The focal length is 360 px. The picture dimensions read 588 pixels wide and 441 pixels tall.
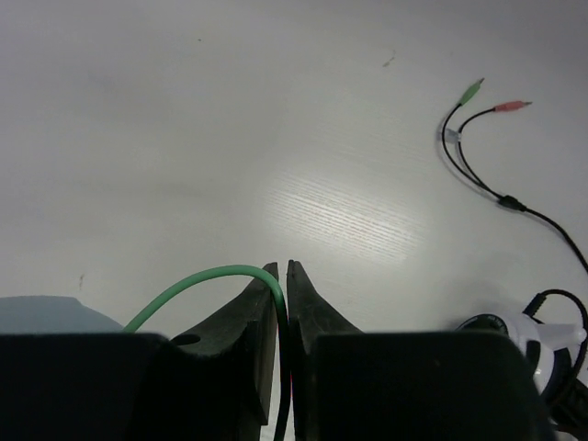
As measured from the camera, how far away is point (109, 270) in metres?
0.330

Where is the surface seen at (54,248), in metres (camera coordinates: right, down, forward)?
(-0.219, 0.023, 0.327)

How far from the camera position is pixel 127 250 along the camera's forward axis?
0.335 m

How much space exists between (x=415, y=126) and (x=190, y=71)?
0.810ft

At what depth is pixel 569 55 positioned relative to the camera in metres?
0.440

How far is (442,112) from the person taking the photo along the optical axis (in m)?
0.405

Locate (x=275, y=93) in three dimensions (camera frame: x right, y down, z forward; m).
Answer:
(-0.022, -0.137, 0.382)

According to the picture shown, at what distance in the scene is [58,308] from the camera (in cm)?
31.9

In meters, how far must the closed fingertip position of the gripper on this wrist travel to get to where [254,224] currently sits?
0.210

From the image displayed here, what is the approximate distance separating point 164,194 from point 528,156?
0.399 metres

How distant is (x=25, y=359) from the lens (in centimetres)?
3.2

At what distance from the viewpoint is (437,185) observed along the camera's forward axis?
0.390m

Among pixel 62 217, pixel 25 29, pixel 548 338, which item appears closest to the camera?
pixel 548 338

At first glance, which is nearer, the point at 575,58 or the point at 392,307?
the point at 392,307

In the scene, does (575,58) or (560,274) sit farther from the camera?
(575,58)

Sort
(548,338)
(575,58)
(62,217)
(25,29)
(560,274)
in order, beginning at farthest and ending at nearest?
(575,58)
(560,274)
(25,29)
(62,217)
(548,338)

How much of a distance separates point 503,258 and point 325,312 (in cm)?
36.5

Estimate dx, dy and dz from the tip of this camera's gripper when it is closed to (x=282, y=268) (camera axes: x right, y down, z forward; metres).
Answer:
(-0.008, 0.025, 0.204)

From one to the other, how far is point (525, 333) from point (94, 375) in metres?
0.338

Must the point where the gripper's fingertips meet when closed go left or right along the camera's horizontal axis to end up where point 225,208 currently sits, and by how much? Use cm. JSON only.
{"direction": "left", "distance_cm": 6.3}

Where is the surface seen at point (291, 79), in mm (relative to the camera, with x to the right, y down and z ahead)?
(-4, -154, 387)

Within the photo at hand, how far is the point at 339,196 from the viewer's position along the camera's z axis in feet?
1.223

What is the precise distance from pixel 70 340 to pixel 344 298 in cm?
33.5

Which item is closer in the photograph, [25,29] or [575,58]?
[25,29]

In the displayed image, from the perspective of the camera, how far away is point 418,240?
377mm

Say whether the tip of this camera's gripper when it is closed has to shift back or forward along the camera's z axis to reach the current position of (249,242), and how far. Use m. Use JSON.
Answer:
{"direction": "forward", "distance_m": 0.203}

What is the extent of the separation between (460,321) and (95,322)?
0.351m
